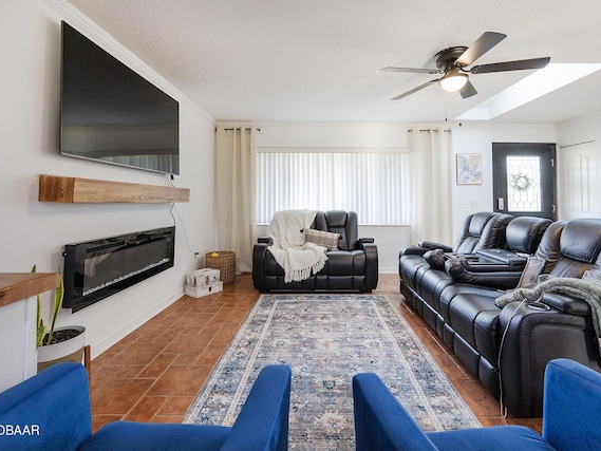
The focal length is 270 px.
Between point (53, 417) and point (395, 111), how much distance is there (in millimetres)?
4490

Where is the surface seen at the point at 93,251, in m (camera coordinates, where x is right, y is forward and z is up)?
(-1.48, 1.89, -0.19)

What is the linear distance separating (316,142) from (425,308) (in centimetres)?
315

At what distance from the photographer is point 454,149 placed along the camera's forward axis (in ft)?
15.7

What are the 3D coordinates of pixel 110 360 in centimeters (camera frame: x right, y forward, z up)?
(-140, 196, -100)

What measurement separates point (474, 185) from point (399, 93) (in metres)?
2.43

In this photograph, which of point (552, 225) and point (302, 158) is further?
point (302, 158)

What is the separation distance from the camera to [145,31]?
2109mm

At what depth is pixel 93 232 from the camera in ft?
6.49

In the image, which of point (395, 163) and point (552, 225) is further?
point (395, 163)

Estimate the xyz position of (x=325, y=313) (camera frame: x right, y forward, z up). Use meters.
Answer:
(0.26, 2.91, -0.93)

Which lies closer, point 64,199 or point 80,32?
point 64,199

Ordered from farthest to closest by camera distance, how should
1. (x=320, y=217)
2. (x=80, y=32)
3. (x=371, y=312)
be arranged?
(x=320, y=217), (x=371, y=312), (x=80, y=32)

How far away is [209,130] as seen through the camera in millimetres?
4311

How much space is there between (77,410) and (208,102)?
145 inches

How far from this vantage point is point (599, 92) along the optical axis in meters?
3.49

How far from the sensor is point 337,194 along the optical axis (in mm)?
4724

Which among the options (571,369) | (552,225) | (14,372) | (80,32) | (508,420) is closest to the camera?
(14,372)

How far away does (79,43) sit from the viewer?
1.75m

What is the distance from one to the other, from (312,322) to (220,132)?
3.45m

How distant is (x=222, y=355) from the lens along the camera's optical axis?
6.74 feet

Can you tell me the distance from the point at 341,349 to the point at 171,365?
4.16ft

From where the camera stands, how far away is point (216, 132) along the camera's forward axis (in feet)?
14.9
